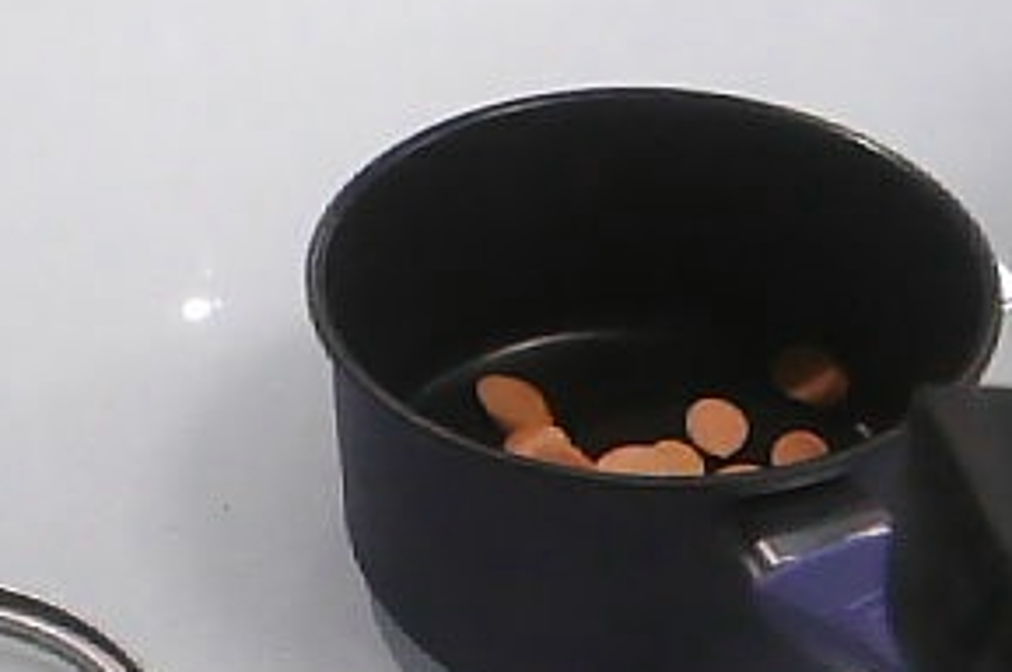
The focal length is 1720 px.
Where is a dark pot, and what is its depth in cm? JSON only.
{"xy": [621, 246], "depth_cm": 51.7}
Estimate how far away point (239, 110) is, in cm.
68.1
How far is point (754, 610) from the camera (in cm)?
38.1
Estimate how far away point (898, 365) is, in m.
0.467
